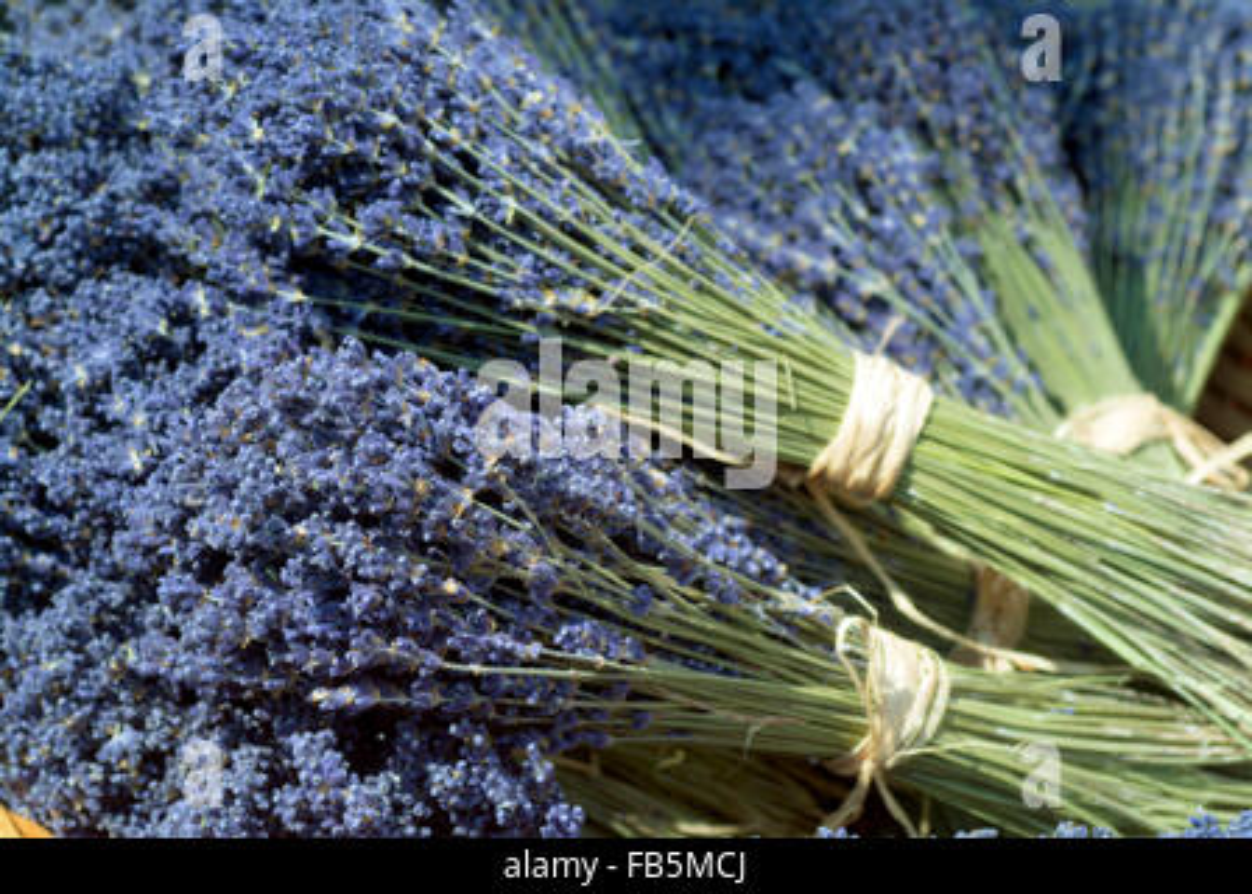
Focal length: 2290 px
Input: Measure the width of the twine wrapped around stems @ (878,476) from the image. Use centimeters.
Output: Somewhere near 3.8 centimeters.
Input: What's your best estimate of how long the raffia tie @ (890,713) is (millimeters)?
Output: Somewhere around 55 millimeters.
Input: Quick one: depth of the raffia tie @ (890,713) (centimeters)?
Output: 67.5 centimeters or so.
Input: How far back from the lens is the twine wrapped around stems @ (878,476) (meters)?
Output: It's roughly 0.690 meters from the lens.
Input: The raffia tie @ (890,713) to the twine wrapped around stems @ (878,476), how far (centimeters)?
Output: It's about 7.2 centimeters.
